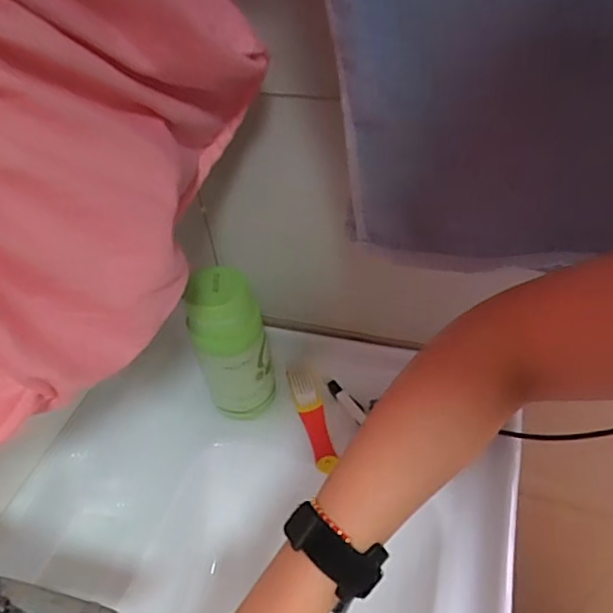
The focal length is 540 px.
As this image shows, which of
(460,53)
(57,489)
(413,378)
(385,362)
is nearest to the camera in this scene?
(460,53)

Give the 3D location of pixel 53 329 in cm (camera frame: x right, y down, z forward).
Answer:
(-15.4, 1.4, 32.7)

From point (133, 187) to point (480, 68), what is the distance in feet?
0.685

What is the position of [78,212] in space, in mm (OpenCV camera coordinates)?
(-127, -52, 298)

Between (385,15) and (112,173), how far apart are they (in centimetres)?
17.3

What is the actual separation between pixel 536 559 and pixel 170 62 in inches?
37.44

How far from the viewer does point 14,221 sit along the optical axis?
0.285 meters

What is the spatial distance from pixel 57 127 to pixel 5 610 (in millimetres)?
369

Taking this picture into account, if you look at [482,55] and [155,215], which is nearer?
[482,55]

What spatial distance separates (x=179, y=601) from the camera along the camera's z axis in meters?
0.548

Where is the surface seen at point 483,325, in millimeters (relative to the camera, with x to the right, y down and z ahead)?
(99, 11, 300)

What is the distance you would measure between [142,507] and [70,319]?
0.342 meters

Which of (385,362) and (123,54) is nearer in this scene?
(123,54)

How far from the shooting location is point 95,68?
1.003 ft

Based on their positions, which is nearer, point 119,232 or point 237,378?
point 119,232

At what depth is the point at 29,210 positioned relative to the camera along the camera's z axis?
0.934 feet

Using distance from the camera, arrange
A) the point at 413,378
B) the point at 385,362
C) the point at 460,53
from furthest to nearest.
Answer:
the point at 385,362
the point at 413,378
the point at 460,53

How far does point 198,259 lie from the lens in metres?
0.629

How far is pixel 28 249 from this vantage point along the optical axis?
0.296 metres

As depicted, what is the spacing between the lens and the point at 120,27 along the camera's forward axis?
11.99 inches

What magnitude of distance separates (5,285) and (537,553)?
3.020ft

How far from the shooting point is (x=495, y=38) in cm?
24.8

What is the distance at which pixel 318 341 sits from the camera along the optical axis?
2.223ft
